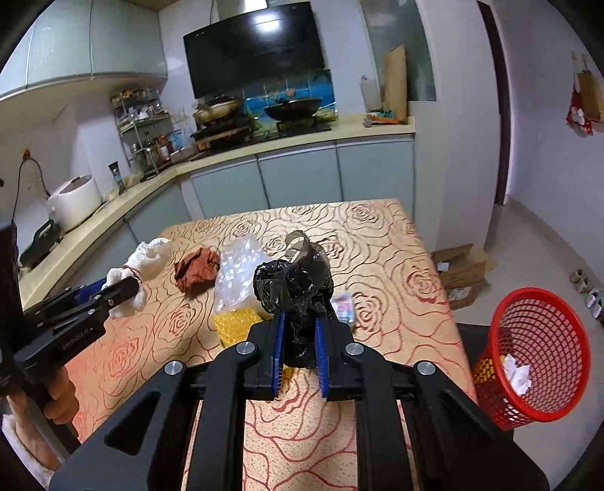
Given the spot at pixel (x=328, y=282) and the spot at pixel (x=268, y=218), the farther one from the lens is the spot at pixel (x=268, y=218).
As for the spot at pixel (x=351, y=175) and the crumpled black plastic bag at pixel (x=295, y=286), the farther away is the spot at pixel (x=351, y=175).
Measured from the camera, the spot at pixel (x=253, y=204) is 44 in away.
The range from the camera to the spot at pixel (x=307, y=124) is 46 in.
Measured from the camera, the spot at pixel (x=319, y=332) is 3 in away.
